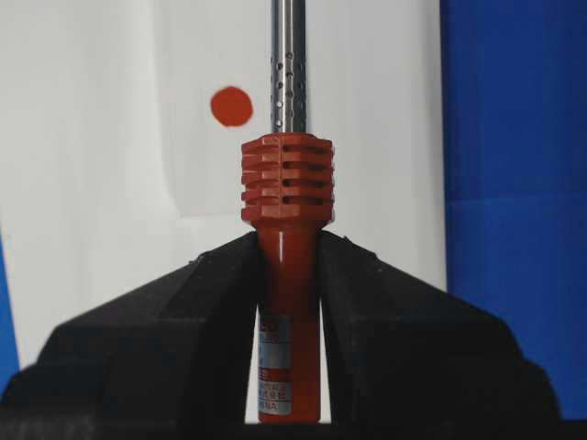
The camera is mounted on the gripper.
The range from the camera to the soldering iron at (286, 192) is 14.9 cm.
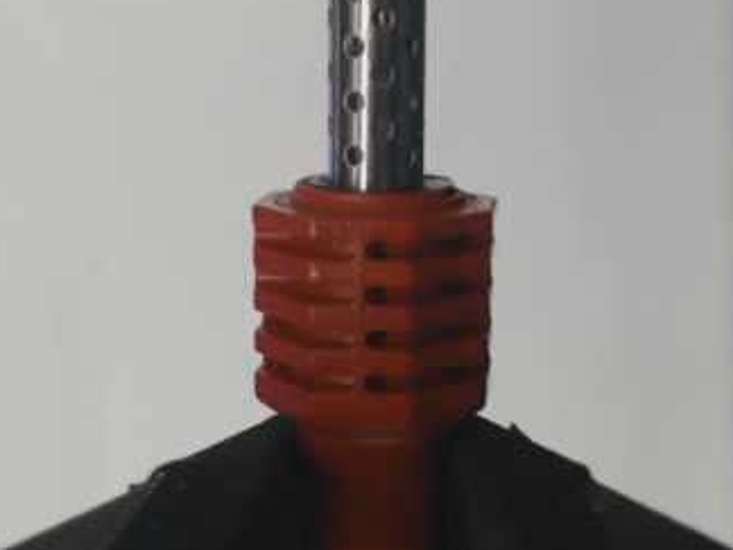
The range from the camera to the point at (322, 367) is 14.6 cm.
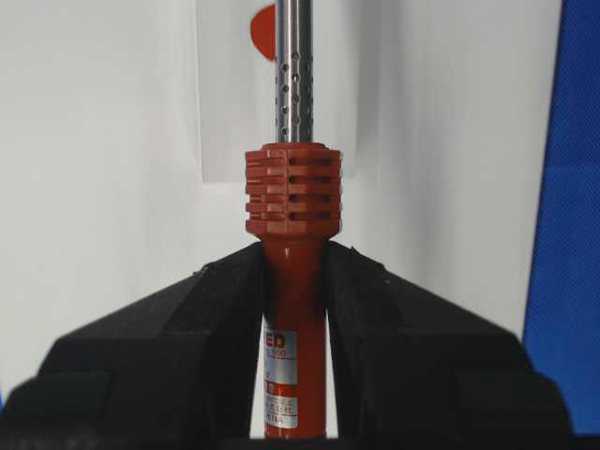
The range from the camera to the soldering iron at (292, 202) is 14.8 cm.
